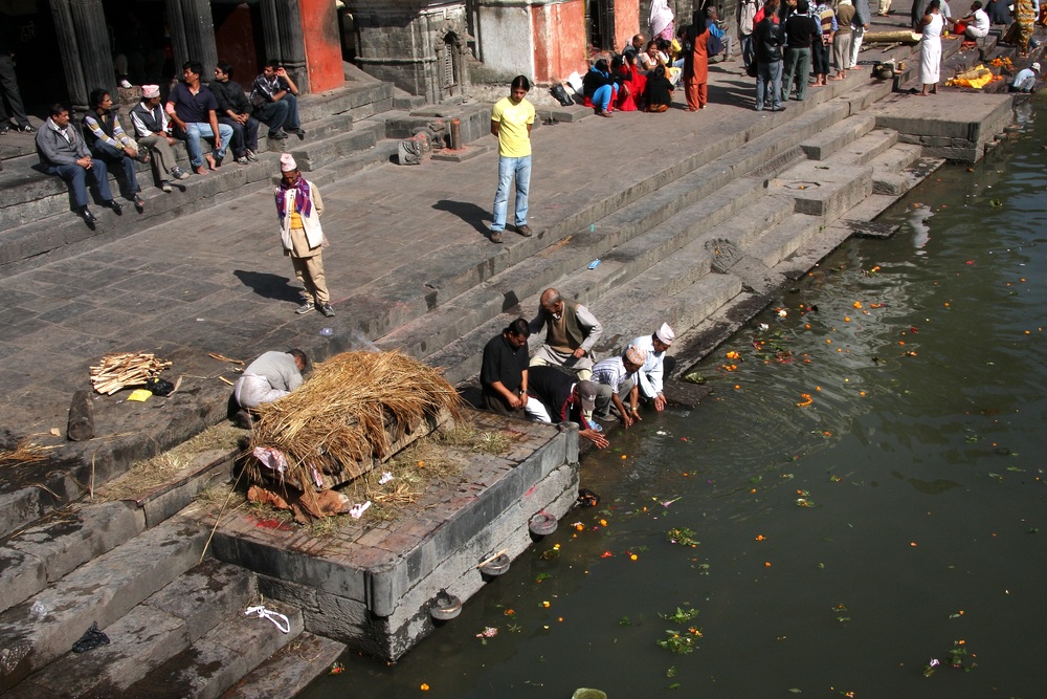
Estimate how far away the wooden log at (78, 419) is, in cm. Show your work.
Edge pixels: (80, 390), (80, 441)
Actual span: about 36.8 cm
Span in the image = 441 - 390 = 51 px
Focal length: about 1030 px
Depth = focal length * actual span / span in the image = 1030 * 36.8 / 51 = 743.2 cm
